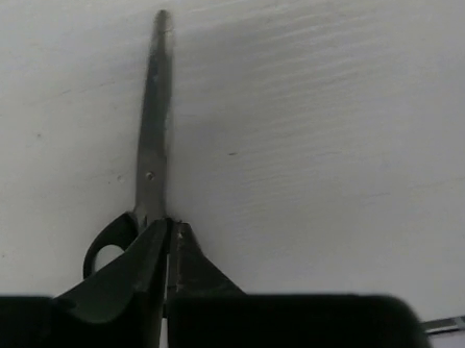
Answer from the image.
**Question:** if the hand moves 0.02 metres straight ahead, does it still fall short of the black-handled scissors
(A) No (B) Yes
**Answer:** B

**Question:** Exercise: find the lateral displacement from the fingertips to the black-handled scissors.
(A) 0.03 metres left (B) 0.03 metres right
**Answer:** A

